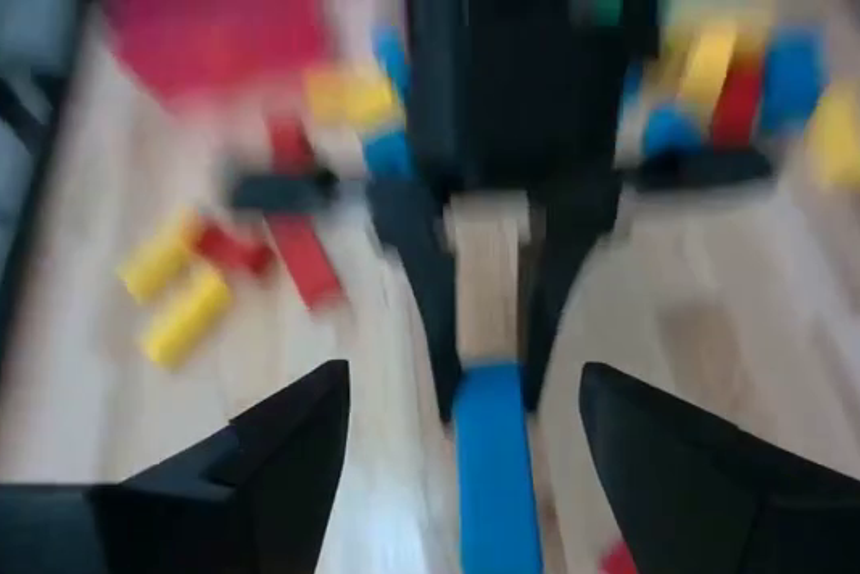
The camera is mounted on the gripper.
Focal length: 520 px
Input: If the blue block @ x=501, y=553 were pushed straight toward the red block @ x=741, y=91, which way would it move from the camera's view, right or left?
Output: right
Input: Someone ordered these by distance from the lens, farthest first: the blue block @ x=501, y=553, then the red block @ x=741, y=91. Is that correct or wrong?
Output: wrong
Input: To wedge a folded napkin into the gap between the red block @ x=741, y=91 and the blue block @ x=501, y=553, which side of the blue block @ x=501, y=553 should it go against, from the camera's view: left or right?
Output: right
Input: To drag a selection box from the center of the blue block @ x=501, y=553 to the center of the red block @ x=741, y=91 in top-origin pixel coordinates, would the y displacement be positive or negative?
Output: negative
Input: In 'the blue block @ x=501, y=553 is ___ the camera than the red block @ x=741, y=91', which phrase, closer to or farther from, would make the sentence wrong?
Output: farther from
